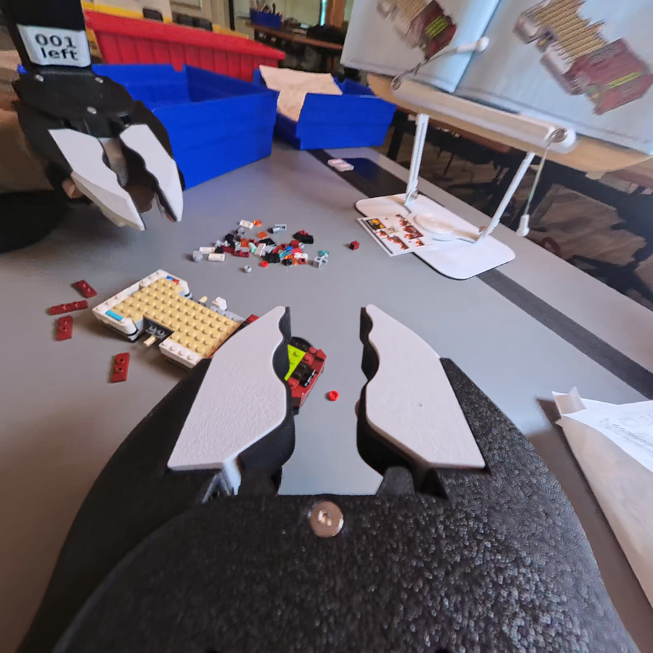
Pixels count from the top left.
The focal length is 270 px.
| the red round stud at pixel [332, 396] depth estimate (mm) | 214 |
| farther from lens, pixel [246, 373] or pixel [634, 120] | pixel [634, 120] |
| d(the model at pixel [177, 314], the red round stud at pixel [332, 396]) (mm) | 140 |
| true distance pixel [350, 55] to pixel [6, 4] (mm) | 338 |
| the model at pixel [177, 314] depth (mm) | 220 |
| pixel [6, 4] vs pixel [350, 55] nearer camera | pixel [6, 4] |
